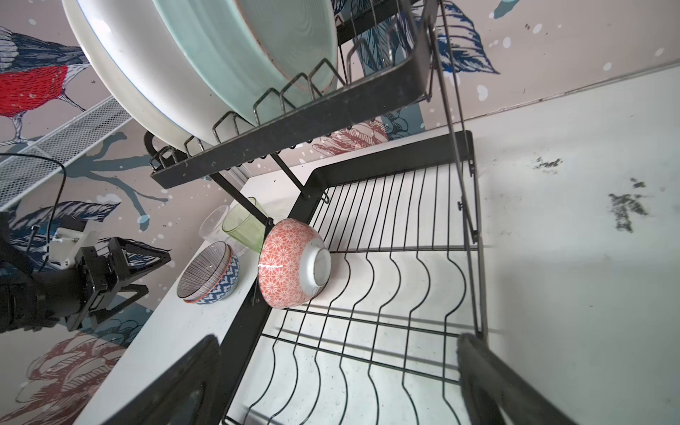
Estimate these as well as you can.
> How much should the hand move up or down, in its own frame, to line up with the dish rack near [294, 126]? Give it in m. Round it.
up 0.06 m
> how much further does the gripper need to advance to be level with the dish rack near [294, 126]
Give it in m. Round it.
0.08 m
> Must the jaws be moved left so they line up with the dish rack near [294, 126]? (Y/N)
Y
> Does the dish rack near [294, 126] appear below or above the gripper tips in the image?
above
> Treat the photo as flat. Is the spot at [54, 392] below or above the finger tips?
below
